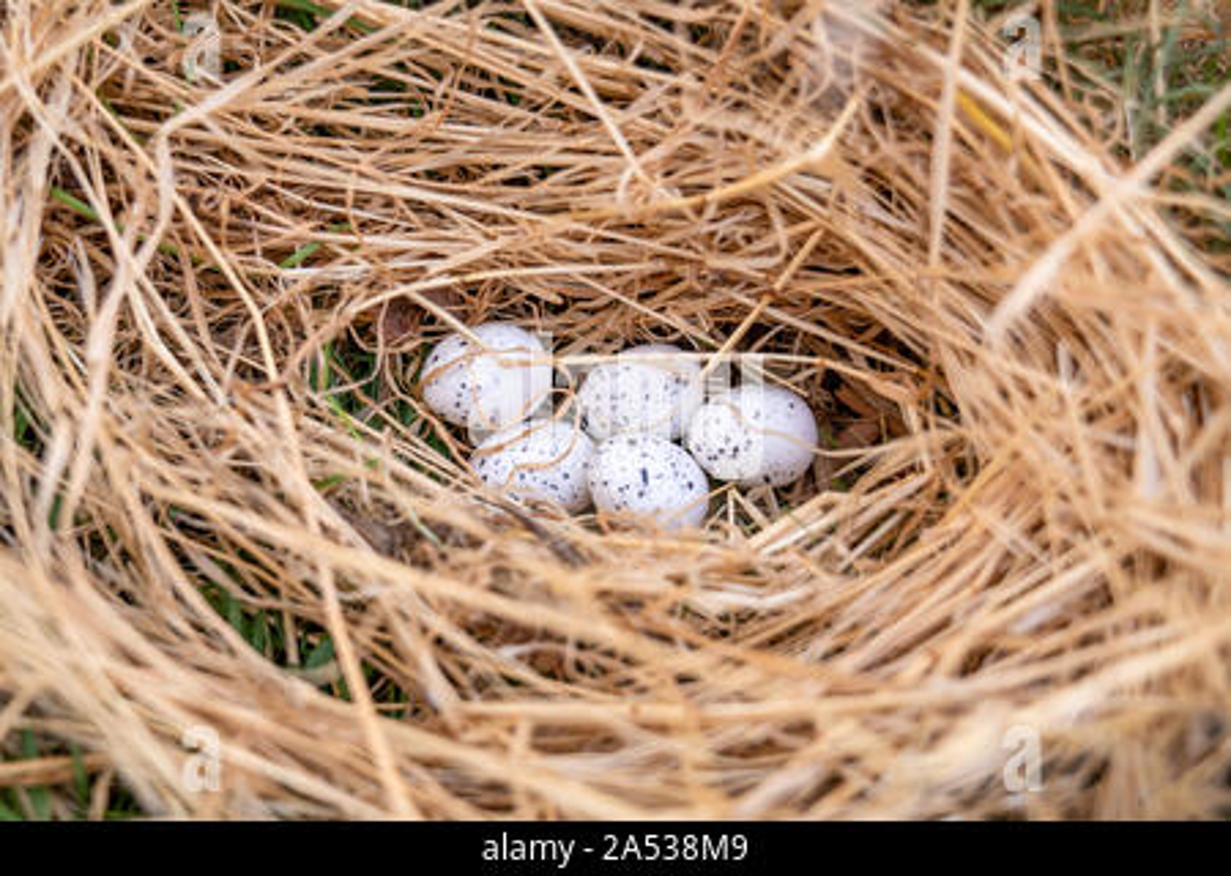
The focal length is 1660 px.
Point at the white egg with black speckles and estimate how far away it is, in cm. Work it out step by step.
Position in the image: (753, 436)
Endpoints: (685, 439), (816, 436)
Apparent size = sqrt((816 - 685)^2 + (439 - 436)^2) = 131 px
Real size ≈ 3.0 cm
Distance = focal length * real size / apparent size = 1660 * 3.0 / 131 = 38.0 cm
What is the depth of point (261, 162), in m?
0.39
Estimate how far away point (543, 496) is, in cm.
38.0
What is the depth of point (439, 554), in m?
0.34
